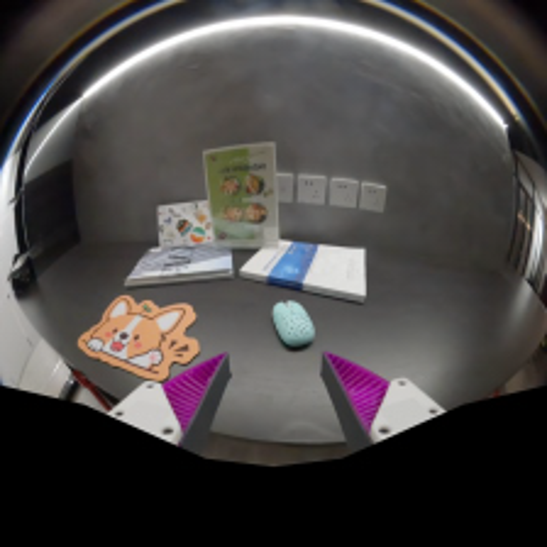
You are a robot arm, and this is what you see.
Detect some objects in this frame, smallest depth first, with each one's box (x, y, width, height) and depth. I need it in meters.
1. orange corgi mouse pad: [78, 295, 122, 86], 0.319 m
2. light blue computer mouse: [274, 300, 41, 47], 0.334 m
3. white and blue book: [239, 239, 127, 64], 0.510 m
4. green menu sign: [203, 144, 75, 105], 0.585 m
5. white wall socket: [359, 183, 27, 29], 0.603 m
6. white wall socket: [330, 178, 29, 30], 0.612 m
7. white wall socket: [298, 173, 29, 32], 0.620 m
8. white wall socket: [276, 173, 17, 30], 0.621 m
9. white patterned card: [156, 200, 59, 47], 0.672 m

